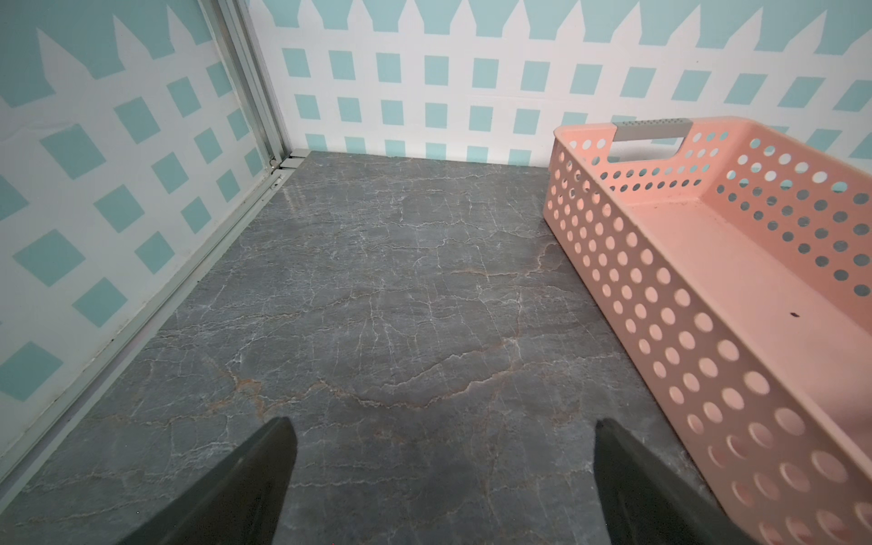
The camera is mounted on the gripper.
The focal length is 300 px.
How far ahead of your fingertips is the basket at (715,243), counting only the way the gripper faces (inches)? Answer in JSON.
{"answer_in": 8.2}

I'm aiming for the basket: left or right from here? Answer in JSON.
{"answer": "right"}

